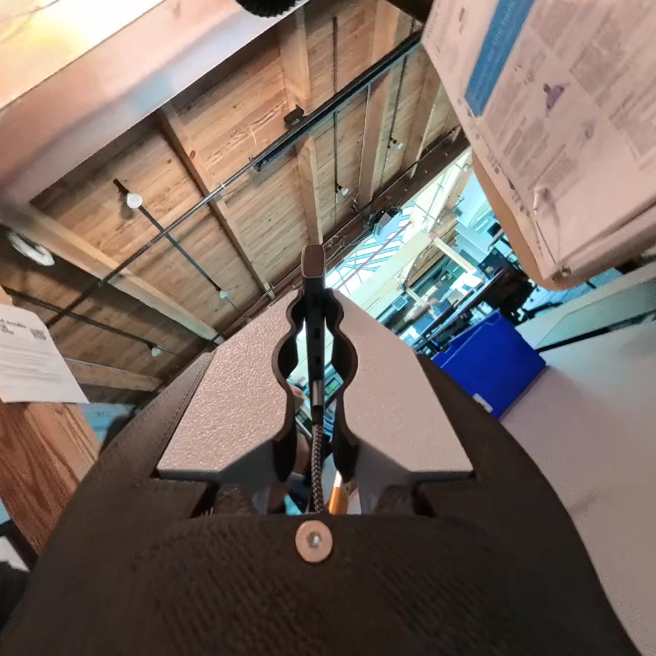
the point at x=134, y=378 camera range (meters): 4.59
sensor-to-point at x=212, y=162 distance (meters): 3.05
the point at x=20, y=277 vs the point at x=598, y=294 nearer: point at x=598, y=294
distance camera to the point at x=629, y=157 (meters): 0.25
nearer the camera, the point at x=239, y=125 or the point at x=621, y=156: point at x=621, y=156
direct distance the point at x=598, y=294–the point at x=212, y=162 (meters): 3.36
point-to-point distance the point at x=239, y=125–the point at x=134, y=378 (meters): 3.74
